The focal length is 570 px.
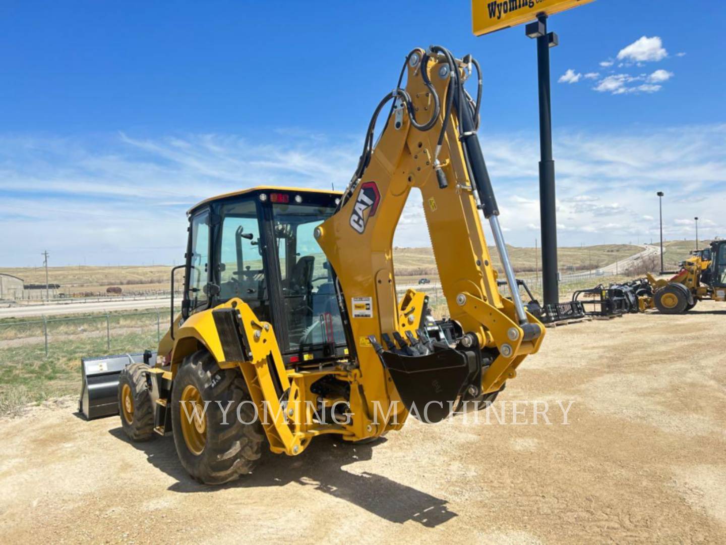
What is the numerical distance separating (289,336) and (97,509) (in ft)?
7.27

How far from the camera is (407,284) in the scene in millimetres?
61250

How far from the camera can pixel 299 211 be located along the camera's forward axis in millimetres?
5785

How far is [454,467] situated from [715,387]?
18.2 feet

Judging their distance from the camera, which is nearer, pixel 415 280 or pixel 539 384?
pixel 539 384

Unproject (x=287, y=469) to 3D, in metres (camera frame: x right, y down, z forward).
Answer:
(-0.77, 1.98, 5.77)

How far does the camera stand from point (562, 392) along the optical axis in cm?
899

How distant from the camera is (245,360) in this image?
5.02m

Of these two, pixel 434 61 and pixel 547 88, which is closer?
pixel 434 61

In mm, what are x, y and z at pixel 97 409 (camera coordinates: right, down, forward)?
(-3750, 1934, 8078)

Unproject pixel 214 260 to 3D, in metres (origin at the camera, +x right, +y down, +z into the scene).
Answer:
(-1.57, -0.13, 6.06)

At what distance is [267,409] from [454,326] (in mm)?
1937

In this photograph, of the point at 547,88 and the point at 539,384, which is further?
the point at 547,88

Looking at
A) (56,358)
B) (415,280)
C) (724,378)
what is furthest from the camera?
(415,280)

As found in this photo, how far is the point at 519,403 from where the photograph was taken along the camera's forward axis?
8367 millimetres

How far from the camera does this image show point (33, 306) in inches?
1823

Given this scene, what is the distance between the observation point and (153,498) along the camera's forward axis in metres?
5.17

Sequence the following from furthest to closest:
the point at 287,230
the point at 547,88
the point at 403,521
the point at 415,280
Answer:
the point at 415,280 → the point at 547,88 → the point at 287,230 → the point at 403,521

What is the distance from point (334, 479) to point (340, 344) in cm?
129

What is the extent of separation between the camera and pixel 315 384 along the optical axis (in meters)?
5.47

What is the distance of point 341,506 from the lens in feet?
16.0

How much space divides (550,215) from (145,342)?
13814mm

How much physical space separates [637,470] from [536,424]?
1.74 m
